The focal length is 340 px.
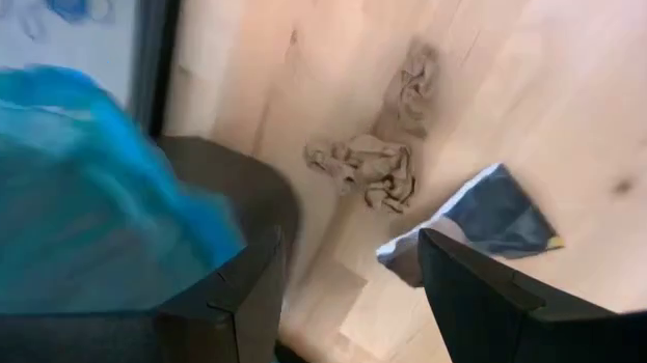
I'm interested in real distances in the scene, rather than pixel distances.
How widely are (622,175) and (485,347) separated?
176 mm

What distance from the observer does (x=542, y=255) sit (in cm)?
20.8

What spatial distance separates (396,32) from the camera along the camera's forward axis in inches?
8.20

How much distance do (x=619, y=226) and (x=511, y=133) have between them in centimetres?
7.9

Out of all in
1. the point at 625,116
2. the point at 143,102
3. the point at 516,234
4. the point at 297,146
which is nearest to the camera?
the point at 625,116

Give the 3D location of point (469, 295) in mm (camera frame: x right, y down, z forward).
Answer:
(32, 25, 73)

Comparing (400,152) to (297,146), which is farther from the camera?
(297,146)

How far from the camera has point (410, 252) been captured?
0.745 feet

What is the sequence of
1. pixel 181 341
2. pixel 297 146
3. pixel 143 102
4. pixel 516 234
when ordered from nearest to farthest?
1. pixel 181 341
2. pixel 516 234
3. pixel 297 146
4. pixel 143 102

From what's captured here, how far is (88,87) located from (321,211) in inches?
6.64

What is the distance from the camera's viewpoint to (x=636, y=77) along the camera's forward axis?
0.168 meters

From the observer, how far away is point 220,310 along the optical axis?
57 mm

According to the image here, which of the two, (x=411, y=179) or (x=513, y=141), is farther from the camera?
(x=411, y=179)

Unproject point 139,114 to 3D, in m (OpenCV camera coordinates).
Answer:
(-0.165, -0.060, 0.302)

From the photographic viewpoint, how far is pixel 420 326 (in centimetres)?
25.7

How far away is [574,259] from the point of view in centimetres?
20.1

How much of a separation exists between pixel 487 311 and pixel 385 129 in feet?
0.562

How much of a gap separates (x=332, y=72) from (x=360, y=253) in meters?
0.136

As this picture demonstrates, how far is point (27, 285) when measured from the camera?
10.8cm

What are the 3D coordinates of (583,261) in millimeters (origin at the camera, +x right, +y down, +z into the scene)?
(157, 49, 199)

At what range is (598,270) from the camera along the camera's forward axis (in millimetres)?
197

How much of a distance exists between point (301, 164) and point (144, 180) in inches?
5.28
